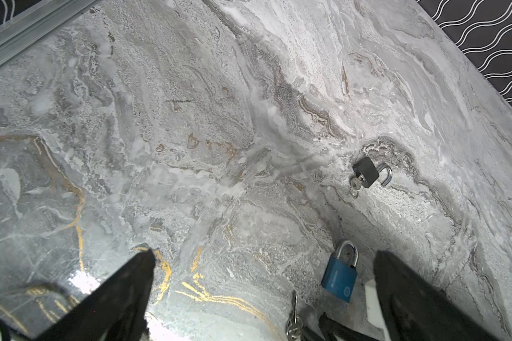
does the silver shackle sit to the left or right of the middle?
Right.

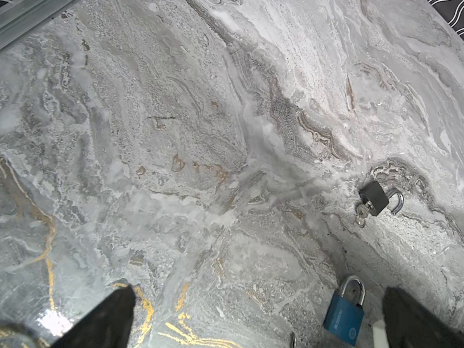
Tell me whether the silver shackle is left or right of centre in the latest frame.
Right.

